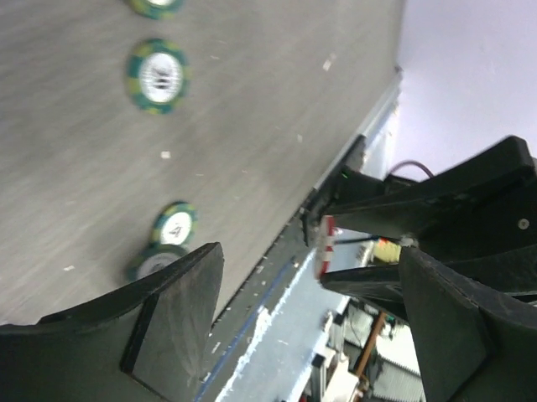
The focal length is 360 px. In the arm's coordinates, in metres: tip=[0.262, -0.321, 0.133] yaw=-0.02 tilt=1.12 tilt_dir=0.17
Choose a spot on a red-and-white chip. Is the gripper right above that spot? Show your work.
Red-and-white chip: pixel (326, 232)
Spot straight below the gripper: (108, 173)
Offset right in the picture ≈ 0.043 m
Offset up in the picture ≈ -0.035 m
Picture right, in the arm's axes = (cos(yaw), sin(yaw)) = (cos(-0.02), sin(-0.02)) = (1.000, -0.020)
Picture up, in the arm's axes = (-sin(yaw), cos(yaw)) = (0.020, 1.000)
Move = offset right · picture right + offset up · picture up = 0.043 · (1.000, -0.020) + (-0.035) · (0.020, 1.000) = (0.042, -0.036) m
Goal = tip + move = (0.262, -0.321) + (0.042, -0.036) = (0.304, -0.357) m
Length of the move = √(0.042² + (-0.036)²) = 0.055 m
Lined up (within 0.02 m)? 0.055 ≥ 0.02, so no
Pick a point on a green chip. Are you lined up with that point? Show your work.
Green chip: pixel (159, 74)
Spot straight below the gripper: (108, 173)
Offset right in the picture ≈ 0.045 m
Offset up in the picture ≈ 0.037 m
Picture right, in the arm's axes = (cos(yaw), sin(yaw)) = (cos(-0.02), sin(-0.02)) = (1.000, -0.020)
Picture up, in the arm's axes = (-sin(yaw), cos(yaw)) = (0.020, 1.000)
Move = offset right · picture right + offset up · picture up = 0.045 · (1.000, -0.020) + 0.037 · (0.020, 1.000) = (0.046, 0.036) m
Goal = tip + move = (0.262, -0.321) + (0.046, 0.036) = (0.308, -0.285) m
Length of the move = √(0.046² + 0.036²) = 0.058 m
Lined up (within 0.02 m)? 0.058 ≥ 0.02, so no
